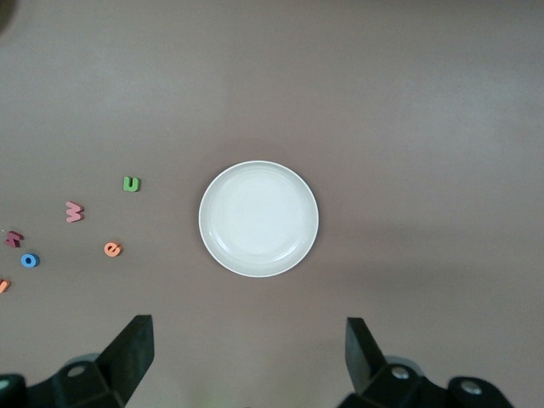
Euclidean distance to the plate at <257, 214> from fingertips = 0.403 m.
